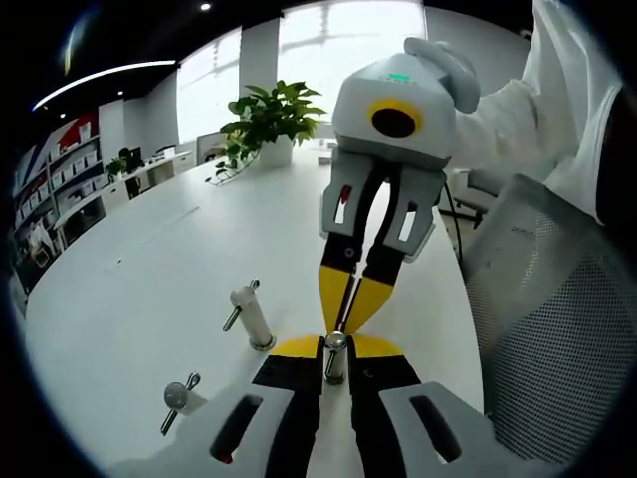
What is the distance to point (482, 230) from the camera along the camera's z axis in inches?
9.93

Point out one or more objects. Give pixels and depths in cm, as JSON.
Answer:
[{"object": "cotter pin", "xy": [231, 319], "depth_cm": 12.8}]

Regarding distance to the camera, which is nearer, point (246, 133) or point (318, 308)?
point (318, 308)

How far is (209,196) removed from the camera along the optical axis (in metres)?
0.52

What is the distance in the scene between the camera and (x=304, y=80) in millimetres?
1938

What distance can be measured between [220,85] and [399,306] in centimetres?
368.7

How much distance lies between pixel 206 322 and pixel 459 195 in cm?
166.2

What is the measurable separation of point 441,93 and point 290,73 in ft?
9.16

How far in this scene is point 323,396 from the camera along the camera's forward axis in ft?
0.44

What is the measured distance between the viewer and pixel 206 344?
6.54 inches

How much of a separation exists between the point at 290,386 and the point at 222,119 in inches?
141.36

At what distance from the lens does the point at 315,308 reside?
0.22 metres

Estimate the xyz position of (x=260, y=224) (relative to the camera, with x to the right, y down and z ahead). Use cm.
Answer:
(-13.3, -3.5, 37.3)

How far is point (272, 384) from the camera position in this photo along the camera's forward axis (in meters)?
0.06

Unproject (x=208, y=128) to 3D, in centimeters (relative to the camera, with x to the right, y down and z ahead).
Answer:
(-205.6, -190.9, 268.0)

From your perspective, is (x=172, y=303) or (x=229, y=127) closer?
(x=172, y=303)

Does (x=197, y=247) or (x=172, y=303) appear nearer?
(x=172, y=303)

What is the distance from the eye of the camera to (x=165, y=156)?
249.9 centimetres
